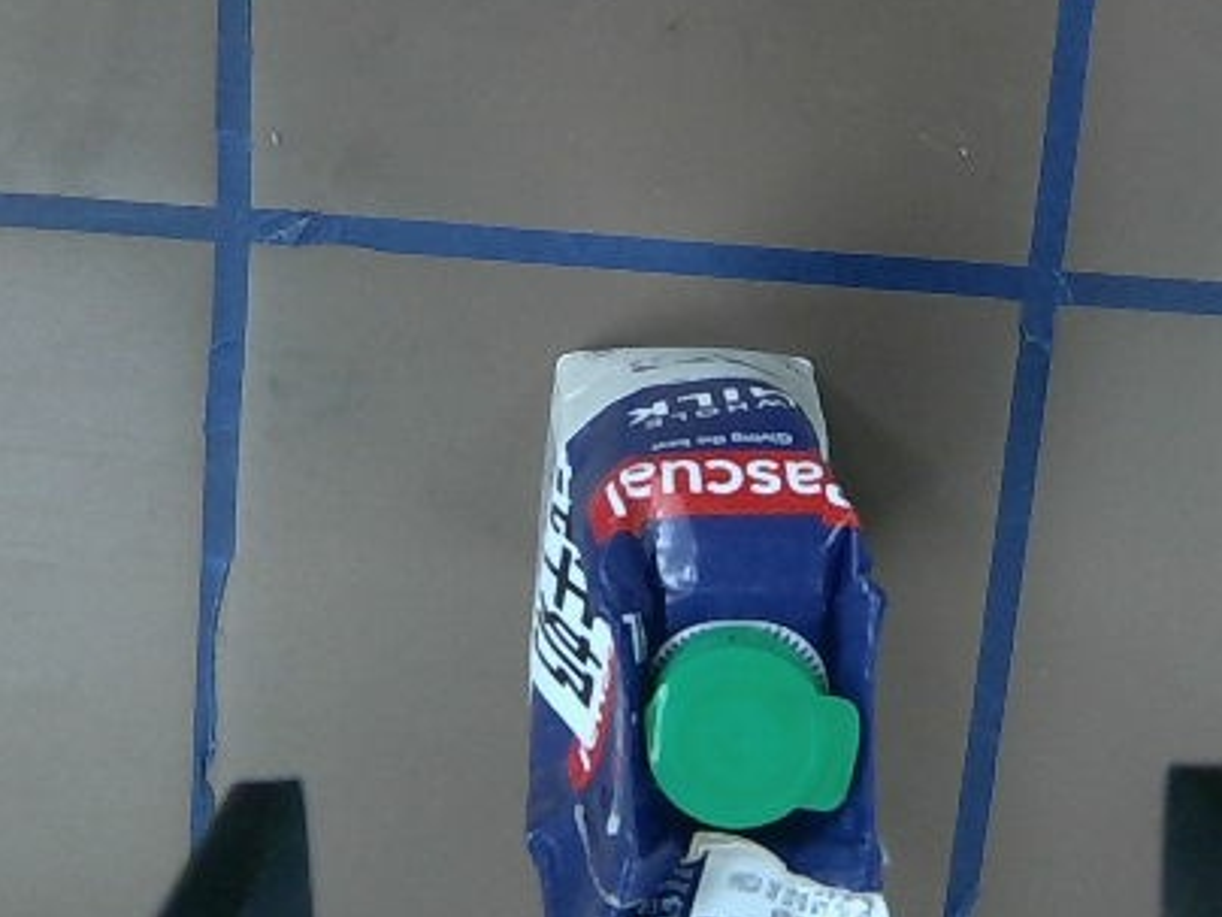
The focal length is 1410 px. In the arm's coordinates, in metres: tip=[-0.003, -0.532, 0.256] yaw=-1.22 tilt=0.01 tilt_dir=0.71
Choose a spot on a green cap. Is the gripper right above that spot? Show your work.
Green cap: at (748, 742)
Spot straight below the gripper: (696, 589)
Offset right in the picture ≈ 0.008 m
Offset up in the picture ≈ -0.022 m
Picture right, in the arm's axes = (cos(yaw), sin(yaw)) = (cos(-1.22), sin(-1.22)) = (0.344, -0.939)
Picture up, in the arm's axes = (-sin(yaw), cos(yaw)) = (0.939, 0.344)
Move = offset right · picture right + offset up · picture up = 0.008 · (0.344, -0.939) + (-0.022) · (0.939, 0.344) = (-0.018, -0.015) m
Goal = tip + move = (-0.003, -0.532) + (-0.018, -0.015) = (-0.021, -0.547) m
Distance to move = √((-0.018)² + (-0.015)²) = 0.023 m
Lined up (within 0.02 m)? 0.023 ≥ 0.02, so no
